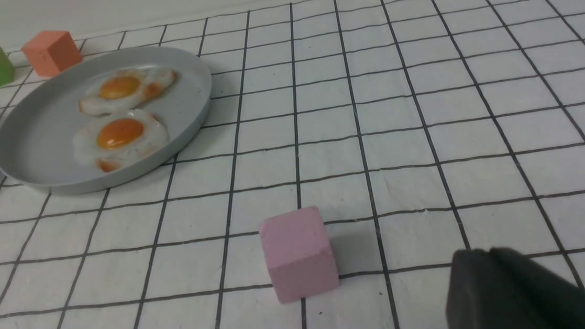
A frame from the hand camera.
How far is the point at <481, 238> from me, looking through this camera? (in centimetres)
26.9cm.
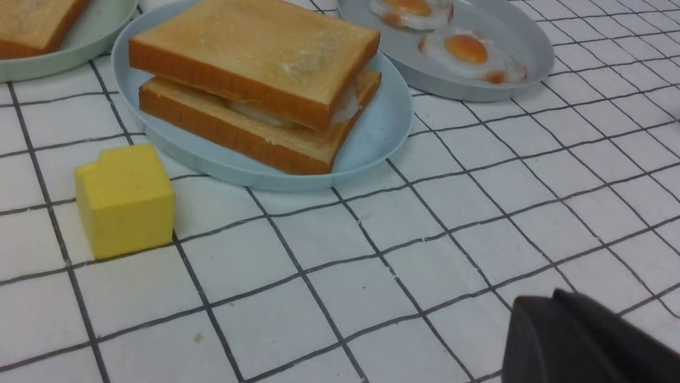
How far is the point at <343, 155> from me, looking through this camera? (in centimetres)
36.1cm.
